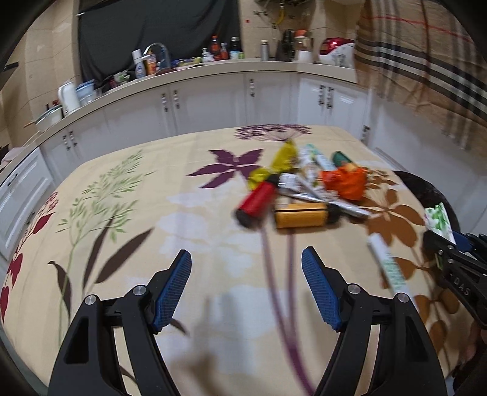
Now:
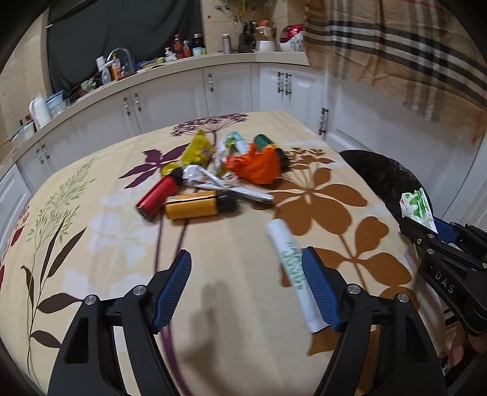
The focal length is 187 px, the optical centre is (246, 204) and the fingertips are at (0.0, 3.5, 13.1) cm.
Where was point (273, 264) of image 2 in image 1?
[374, 270]
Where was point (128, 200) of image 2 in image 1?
[210, 202]
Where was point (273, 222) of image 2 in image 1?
[373, 236]
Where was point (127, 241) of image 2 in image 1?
[223, 248]
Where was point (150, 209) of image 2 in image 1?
[255, 215]
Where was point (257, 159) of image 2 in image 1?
[352, 177]
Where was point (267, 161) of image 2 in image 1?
[360, 180]
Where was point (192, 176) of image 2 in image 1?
[288, 185]
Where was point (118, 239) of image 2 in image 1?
[209, 244]
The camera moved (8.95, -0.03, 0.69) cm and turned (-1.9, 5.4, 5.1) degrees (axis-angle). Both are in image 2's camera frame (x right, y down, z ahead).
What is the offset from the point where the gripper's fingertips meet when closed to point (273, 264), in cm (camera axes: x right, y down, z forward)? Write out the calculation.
Same point in image 1: (374, 270)
Lens distortion: too large to triangulate
Depth ≈ 14.2 cm
Right of the camera ≈ 2.2 cm
Down from the camera ≈ 4.8 cm
From the fingertips = (right, down, depth) − fingertips = (2.2, 4.8, 14.2) − (0.0, 3.5, 13.1) = (2.2, 1.3, 1.1) cm
Would the fingertips close on that exact spot? maybe
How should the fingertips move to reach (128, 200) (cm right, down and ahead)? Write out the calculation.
Same point in image 1: (210, 202)
Lens distortion: too large to triangulate
Depth ≈ 20.8 cm
Right of the camera ≈ -15.2 cm
Down from the camera ≈ -0.5 cm
From the fingertips = (right, down, depth) − fingertips = (-15.2, -0.5, 20.8) − (0.0, 3.5, 13.1) = (-15.2, -4.0, 7.7) cm
Would the fingertips close on that exact spot? no
